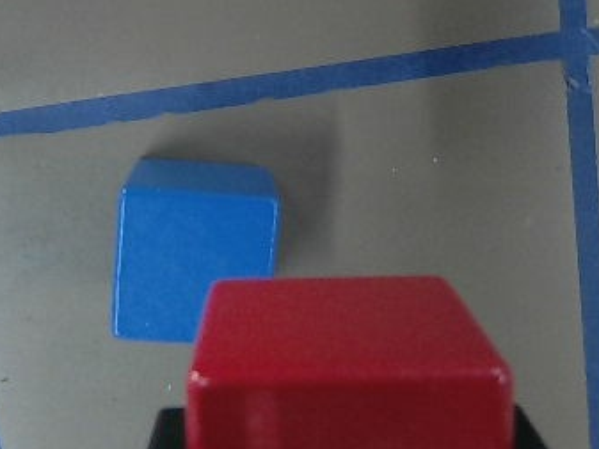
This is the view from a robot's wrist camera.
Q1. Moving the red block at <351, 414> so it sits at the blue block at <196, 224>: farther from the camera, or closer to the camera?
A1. Farther.

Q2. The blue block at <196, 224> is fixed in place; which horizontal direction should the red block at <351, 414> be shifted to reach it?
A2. Left.

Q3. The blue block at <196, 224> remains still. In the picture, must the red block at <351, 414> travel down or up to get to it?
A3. Up.

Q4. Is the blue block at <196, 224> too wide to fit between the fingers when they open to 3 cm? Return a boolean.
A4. True

